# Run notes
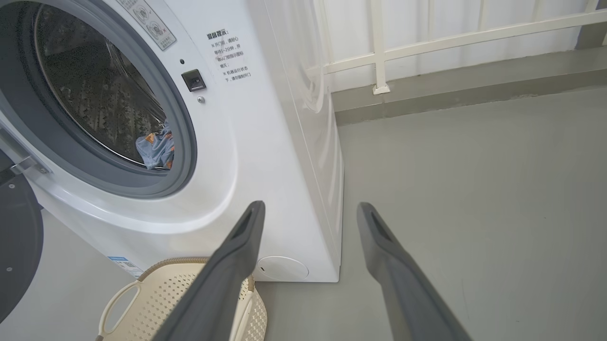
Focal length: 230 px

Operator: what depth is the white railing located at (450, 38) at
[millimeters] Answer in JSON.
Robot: {"value_mm": 846}
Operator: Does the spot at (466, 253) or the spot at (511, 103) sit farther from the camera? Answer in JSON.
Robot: {"value": "spot at (511, 103)"}
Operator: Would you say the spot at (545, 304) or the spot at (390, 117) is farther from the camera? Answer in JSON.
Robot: {"value": "spot at (390, 117)"}
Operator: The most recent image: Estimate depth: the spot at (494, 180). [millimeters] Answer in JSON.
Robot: {"value_mm": 576}
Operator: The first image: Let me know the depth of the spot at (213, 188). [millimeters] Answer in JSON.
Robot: {"value_mm": 364}
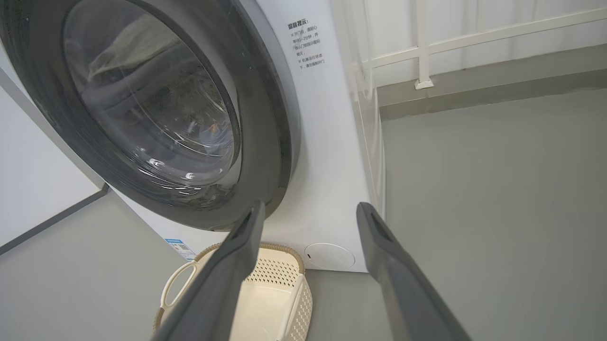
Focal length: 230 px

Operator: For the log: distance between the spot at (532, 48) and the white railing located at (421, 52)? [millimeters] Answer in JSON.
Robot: {"value_mm": 424}
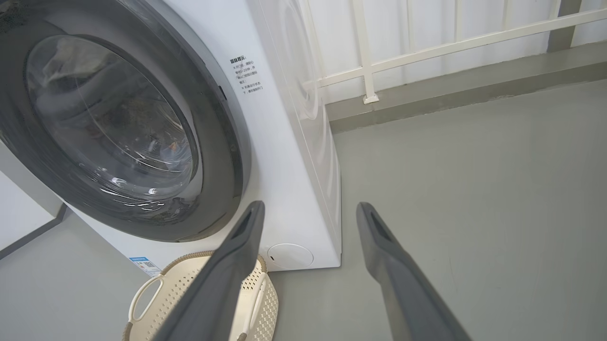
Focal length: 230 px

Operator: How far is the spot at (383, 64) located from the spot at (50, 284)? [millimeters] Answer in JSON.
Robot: {"value_mm": 1612}
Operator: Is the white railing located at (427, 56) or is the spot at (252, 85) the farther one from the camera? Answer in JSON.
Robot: {"value": "white railing located at (427, 56)"}
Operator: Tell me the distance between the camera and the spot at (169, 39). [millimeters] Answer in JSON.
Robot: {"value_mm": 246}
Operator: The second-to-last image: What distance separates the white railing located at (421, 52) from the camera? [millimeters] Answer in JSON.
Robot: {"value_mm": 880}
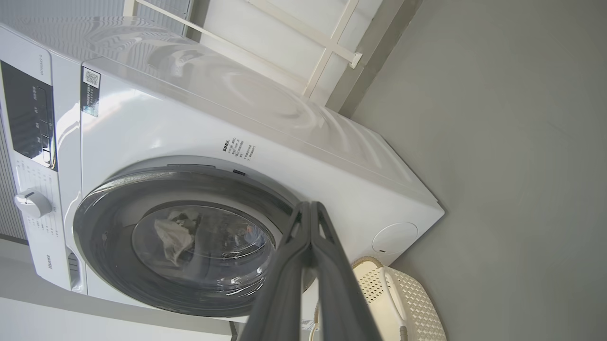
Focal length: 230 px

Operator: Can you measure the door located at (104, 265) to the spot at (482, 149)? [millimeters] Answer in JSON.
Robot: {"value_mm": 782}
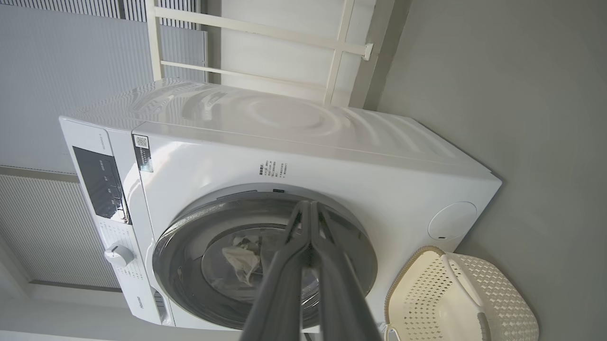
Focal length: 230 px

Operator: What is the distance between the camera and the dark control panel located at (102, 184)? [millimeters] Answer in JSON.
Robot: {"value_mm": 383}
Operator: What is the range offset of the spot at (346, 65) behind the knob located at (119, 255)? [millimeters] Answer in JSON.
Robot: {"value_mm": 657}
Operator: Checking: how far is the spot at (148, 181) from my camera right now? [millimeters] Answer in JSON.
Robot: {"value_mm": 372}
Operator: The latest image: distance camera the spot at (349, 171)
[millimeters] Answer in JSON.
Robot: {"value_mm": 402}
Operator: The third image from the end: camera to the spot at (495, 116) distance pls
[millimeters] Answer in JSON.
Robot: {"value_mm": 825}
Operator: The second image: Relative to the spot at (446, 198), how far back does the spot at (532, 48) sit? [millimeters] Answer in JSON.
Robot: {"value_mm": 252}
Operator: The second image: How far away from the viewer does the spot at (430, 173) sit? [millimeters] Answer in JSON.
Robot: {"value_mm": 671}
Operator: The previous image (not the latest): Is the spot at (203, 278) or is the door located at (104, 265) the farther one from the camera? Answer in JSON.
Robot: {"value": "spot at (203, 278)"}
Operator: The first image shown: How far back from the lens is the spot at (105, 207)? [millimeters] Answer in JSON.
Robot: {"value_mm": 446}
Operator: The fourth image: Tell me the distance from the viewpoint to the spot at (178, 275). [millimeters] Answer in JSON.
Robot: {"value_mm": 533}
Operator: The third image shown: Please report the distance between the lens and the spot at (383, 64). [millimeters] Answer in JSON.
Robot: {"value_mm": 998}
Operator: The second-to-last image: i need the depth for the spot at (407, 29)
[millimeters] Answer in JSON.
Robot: {"value_mm": 883}
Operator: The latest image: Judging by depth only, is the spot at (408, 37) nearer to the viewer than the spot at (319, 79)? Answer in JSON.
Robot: {"value": true}
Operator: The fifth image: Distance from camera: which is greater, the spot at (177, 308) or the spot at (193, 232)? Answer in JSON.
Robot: {"value": "spot at (177, 308)"}
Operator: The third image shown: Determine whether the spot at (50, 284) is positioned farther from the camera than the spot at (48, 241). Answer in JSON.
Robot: {"value": false}
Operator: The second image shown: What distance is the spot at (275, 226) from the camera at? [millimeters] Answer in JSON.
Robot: {"value_mm": 453}
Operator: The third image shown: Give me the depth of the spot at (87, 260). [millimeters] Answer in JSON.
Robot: {"value_mm": 892}
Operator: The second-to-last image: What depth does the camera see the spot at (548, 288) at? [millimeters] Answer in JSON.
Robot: {"value_mm": 310}
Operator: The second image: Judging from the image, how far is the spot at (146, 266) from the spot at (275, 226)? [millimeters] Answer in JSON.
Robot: {"value_mm": 586}
